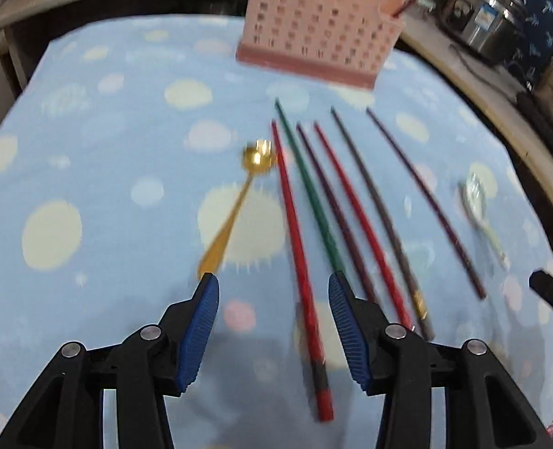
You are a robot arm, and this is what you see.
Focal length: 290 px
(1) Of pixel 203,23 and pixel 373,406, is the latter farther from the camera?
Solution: no
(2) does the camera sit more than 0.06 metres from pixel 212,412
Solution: yes
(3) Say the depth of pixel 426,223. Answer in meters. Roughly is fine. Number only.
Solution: 0.23
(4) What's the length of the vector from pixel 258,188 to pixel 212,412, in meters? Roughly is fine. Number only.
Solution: 0.16
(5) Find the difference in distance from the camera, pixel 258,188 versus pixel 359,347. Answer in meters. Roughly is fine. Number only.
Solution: 0.13
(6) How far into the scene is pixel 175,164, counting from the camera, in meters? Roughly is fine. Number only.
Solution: 0.20
